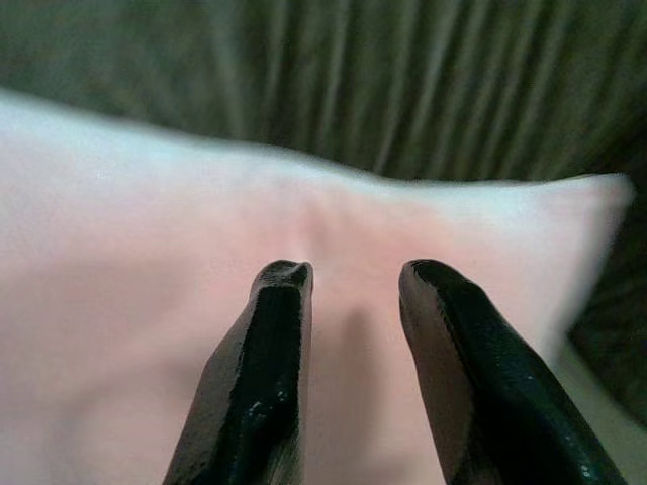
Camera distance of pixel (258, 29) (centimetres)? 33.7 cm
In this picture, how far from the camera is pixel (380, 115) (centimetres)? 39.1 cm
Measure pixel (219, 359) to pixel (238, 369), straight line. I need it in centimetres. 0.7 cm
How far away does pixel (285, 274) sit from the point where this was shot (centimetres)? 8.5 cm
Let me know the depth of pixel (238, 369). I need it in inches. 2.4 in
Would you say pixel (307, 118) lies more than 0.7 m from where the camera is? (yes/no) no
